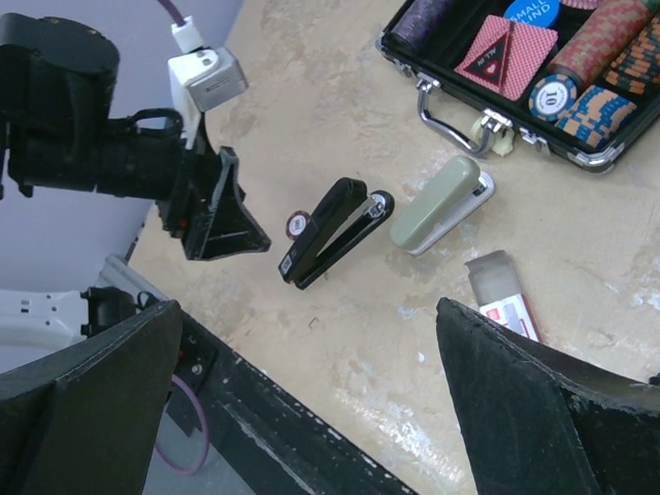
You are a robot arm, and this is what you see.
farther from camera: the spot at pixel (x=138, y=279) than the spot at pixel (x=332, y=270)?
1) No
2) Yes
2
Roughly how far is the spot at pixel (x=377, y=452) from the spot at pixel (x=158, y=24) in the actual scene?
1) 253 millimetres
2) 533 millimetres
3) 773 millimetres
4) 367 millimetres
3
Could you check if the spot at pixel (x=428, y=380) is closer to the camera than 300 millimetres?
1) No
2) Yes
1
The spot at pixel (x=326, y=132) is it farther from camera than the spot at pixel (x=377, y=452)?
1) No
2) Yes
2
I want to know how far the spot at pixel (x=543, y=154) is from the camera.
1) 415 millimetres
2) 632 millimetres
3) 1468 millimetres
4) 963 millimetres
1
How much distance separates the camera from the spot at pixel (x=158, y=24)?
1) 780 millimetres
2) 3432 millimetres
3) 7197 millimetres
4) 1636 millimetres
1
